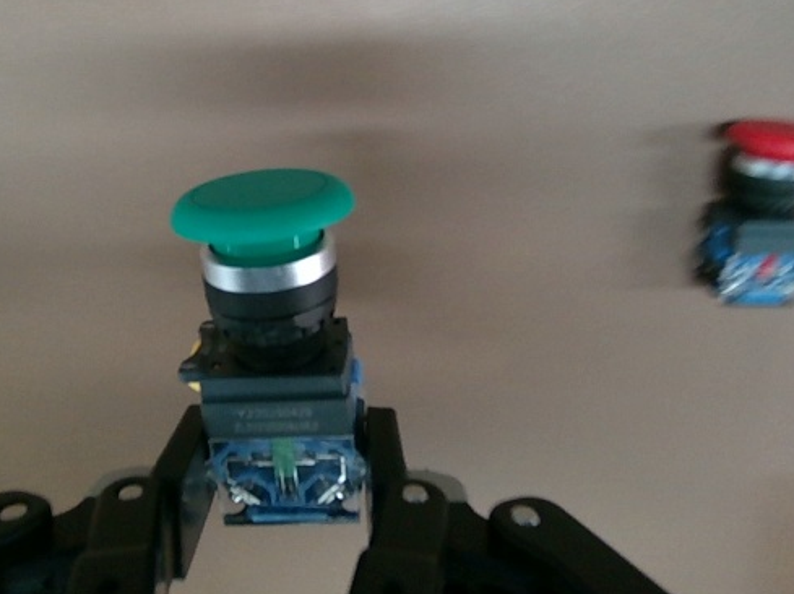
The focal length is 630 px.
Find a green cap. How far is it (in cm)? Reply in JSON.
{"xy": [263, 213], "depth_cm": 12.5}
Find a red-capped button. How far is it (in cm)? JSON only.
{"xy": [762, 208], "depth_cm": 26.5}
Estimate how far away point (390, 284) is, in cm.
31.2
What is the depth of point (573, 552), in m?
0.10
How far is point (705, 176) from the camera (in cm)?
28.4
